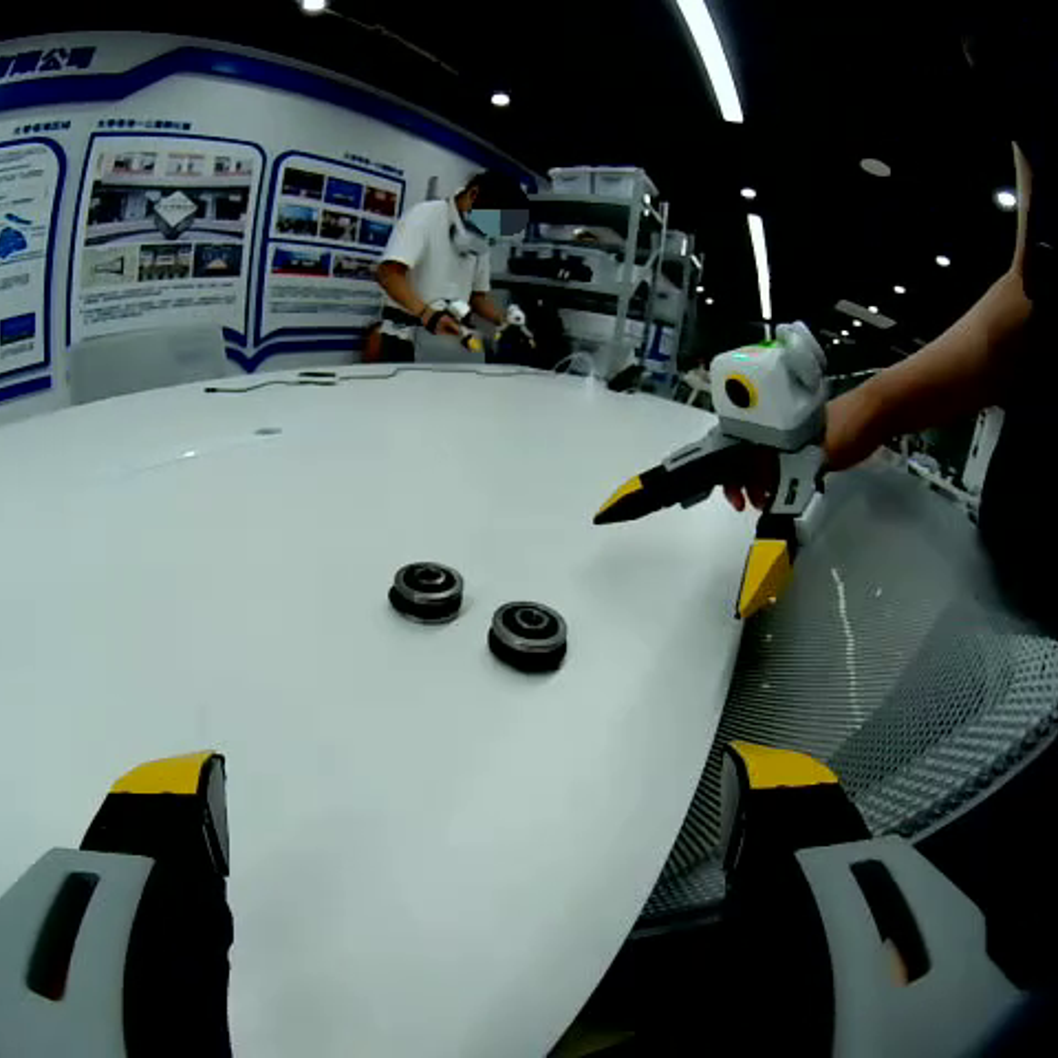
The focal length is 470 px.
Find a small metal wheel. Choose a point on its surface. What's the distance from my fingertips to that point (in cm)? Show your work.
Where the fingertips would meet: at (481, 760), depth ≈ 11.6 cm
Small metal wheel: at (426, 594), depth ≈ 26.6 cm
Forward = object depth - fingertip depth = 26.6 - 11.6 = 15.0 cm
Right of the fingertips ≈ -2.7 cm
Down from the fingertips ≈ -2.8 cm
Distance = √(forward² + right² + down²) = √(15.0² + (-2.7)² + (-2.8)²) = 15.5 cm
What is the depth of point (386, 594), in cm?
29.5
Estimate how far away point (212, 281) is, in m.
1.770
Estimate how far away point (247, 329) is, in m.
2.063
